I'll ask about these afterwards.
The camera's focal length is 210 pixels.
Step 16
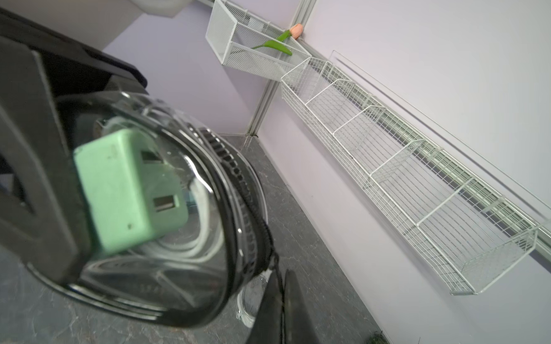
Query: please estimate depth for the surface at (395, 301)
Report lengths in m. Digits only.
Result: 0.532
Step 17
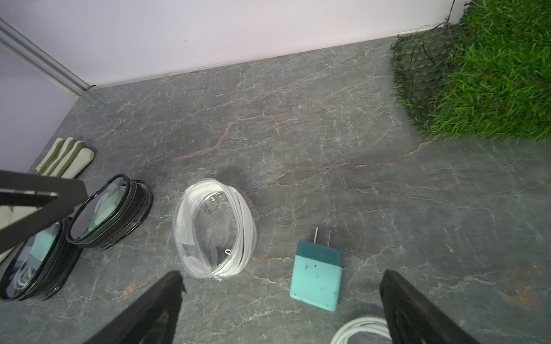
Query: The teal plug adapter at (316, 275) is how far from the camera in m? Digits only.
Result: 0.182
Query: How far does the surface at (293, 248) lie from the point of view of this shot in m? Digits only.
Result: 0.225
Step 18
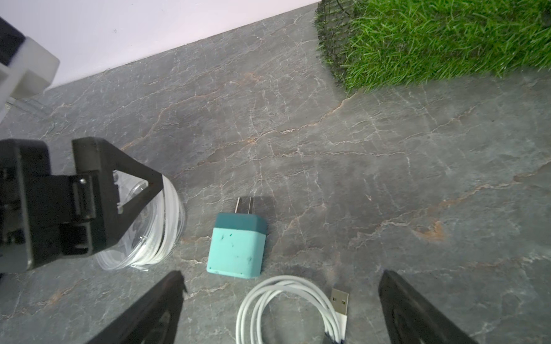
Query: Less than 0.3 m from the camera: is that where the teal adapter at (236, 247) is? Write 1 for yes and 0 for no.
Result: 1
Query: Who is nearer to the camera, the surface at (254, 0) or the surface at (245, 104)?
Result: surface at (245, 104)
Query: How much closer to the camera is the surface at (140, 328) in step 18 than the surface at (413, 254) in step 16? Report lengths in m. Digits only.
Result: 0.429
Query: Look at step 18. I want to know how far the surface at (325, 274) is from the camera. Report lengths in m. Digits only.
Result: 0.167
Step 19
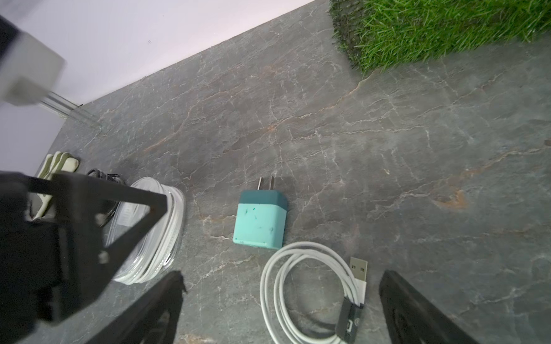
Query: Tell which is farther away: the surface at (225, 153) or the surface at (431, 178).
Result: surface at (225, 153)
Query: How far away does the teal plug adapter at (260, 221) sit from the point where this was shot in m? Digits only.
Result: 0.181
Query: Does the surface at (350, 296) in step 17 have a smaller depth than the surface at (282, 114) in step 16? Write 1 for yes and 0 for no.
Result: 1
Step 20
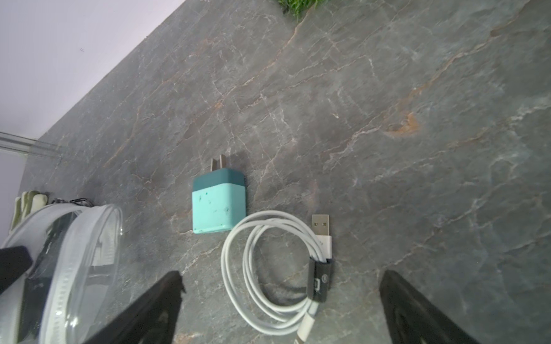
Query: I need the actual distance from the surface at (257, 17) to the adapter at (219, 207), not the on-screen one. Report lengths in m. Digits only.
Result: 0.198
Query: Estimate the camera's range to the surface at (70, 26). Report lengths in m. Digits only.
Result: 0.356
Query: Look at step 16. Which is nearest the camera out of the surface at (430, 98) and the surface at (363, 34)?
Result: surface at (430, 98)
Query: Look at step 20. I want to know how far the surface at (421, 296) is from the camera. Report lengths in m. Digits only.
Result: 0.076
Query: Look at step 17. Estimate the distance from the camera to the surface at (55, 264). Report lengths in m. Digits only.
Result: 0.289
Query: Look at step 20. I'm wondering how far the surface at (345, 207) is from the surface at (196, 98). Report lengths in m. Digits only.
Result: 0.209
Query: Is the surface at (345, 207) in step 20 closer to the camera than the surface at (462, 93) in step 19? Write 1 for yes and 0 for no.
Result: 1
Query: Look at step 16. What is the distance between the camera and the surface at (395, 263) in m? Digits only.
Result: 0.532
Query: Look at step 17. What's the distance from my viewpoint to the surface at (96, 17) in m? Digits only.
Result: 0.405
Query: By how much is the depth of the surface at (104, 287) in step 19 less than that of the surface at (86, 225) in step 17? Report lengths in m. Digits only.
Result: 0.163
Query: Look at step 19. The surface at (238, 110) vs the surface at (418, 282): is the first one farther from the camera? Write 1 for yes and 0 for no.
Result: 1
